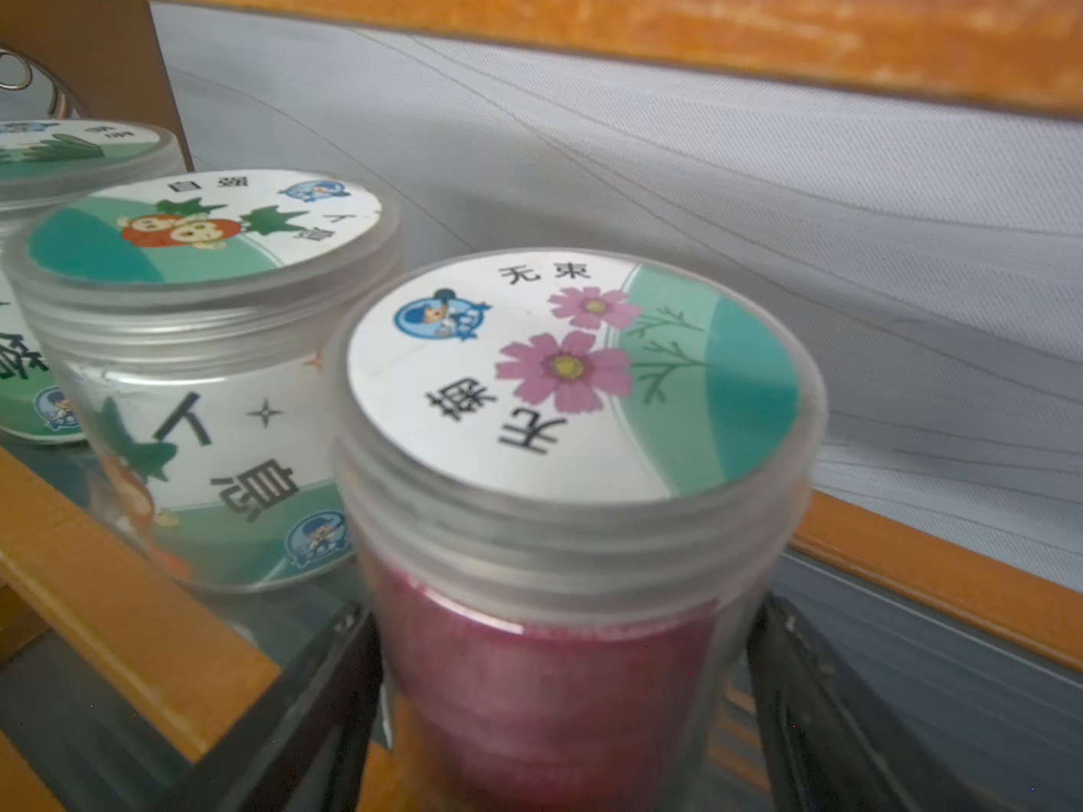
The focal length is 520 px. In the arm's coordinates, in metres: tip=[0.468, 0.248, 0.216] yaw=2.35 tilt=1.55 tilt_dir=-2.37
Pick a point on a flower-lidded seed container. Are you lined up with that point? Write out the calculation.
Flower-lidded seed container: at (568, 385)
Spot straight below the gripper: (560, 633)
Error right in the image ≈ -0.003 m
Error up in the image ≈ 0.008 m
Image right, in the arm's axes = (cos(yaw), sin(yaw)) = (cos(2.35), sin(2.35)) = (-0.703, 0.711)
Image up, in the arm's axes = (-sin(yaw), cos(yaw)) = (-0.711, -0.703)
Move = error right · image right + error up · image up = -0.003 · (-0.703, 0.711) + 0.008 · (-0.711, -0.703) = (-0.004, -0.008) m
New position = tip + move = (0.468, 0.248) + (-0.004, -0.008) = (0.464, 0.240) m
Distance to move = √((-0.004)² + (-0.008)²) = 0.009 m
Lined up (within 0.02 m)? 0.009 < 0.02, so yes
